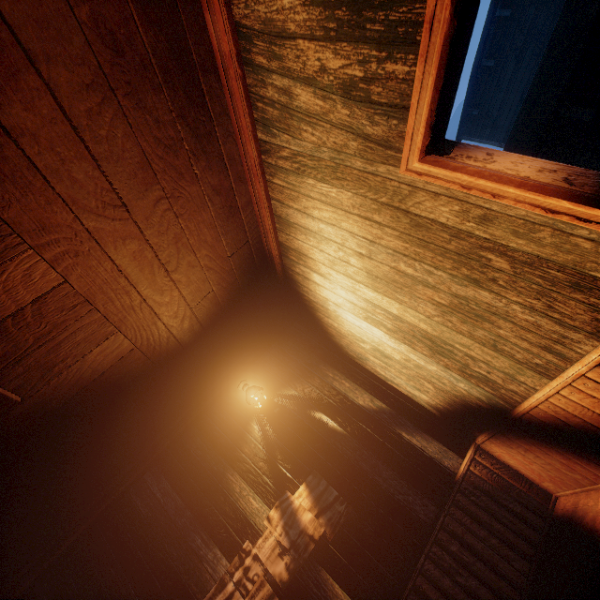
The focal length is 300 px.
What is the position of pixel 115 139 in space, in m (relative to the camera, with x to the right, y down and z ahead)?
(-1.26, -1.10, 2.05)

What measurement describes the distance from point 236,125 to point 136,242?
1.33 meters

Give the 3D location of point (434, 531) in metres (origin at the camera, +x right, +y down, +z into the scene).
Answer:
(1.39, 2.39, 3.10)

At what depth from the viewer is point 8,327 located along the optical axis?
6.84 ft

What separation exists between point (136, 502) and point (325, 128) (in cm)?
445

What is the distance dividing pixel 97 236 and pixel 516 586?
476cm

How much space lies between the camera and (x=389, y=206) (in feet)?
7.34

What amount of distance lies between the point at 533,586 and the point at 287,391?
10.0 feet

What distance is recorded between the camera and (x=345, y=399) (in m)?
4.07

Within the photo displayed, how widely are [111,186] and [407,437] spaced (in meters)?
4.00

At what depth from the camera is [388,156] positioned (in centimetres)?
198

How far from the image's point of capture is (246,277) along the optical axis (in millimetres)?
3783

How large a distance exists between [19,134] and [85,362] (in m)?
1.79

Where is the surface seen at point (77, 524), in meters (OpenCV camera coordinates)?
(-2.55, 2.57, 3.44)

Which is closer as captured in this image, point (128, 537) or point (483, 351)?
point (483, 351)

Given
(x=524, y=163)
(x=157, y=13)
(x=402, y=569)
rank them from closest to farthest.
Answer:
(x=524, y=163)
(x=157, y=13)
(x=402, y=569)

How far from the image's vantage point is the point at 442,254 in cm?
220

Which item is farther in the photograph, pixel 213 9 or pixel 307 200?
pixel 307 200

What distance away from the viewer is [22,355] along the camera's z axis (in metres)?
2.24

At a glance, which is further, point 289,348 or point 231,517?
point 289,348

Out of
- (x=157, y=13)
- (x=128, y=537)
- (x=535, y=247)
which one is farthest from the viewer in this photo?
(x=128, y=537)

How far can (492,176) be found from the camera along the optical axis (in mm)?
1587

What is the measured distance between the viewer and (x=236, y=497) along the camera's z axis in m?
3.50
